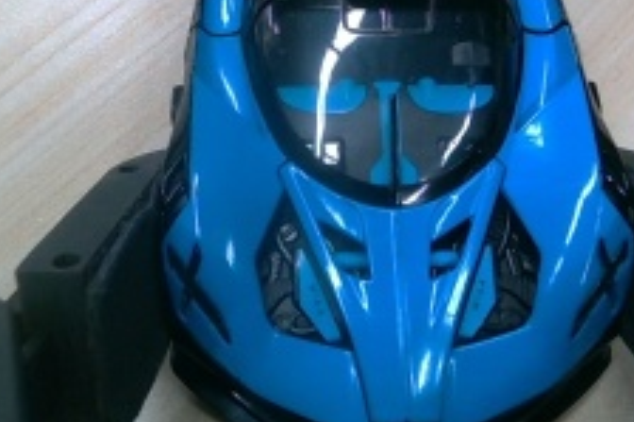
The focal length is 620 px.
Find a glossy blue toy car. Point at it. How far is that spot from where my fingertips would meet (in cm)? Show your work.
Where the fingertips would meet: at (380, 191), depth ≈ 11.4 cm
Glossy blue toy car: at (397, 239), depth ≈ 7.5 cm
Ahead = object depth - fingertip depth = 7.5 - 11.4 = -3.9 cm
Right of the fingertips ≈ -0.1 cm
Down from the fingertips ≈ 0.3 cm
Straight-line distance = √(ahead² + right² + down²) = √((-3.9)² + (-0.1)² + 0.3²) = 3.9 cm
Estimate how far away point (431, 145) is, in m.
0.080
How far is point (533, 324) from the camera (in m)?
0.073
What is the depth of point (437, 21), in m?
0.086
